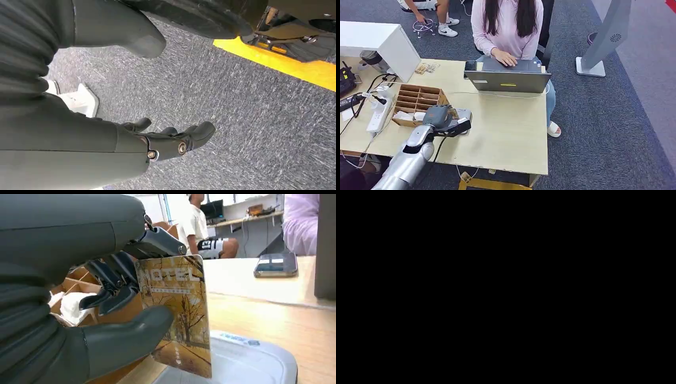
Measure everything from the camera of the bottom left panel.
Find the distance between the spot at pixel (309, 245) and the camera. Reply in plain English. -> The depth at the spot at pixel (309, 245) is 440 millimeters.
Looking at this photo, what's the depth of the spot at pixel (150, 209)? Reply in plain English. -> The image puts the spot at pixel (150, 209) at a depth of 511 millimeters.
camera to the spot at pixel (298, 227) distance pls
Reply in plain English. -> From where the picture was taken, the spot at pixel (298, 227) is about 467 millimeters away.
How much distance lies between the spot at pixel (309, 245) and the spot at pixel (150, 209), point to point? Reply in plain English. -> In the real scene, the spot at pixel (309, 245) and the spot at pixel (150, 209) are separated by 449 millimeters, point to point.
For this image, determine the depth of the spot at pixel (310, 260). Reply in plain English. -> The estimated depth of the spot at pixel (310, 260) from the camera is 342 millimeters.
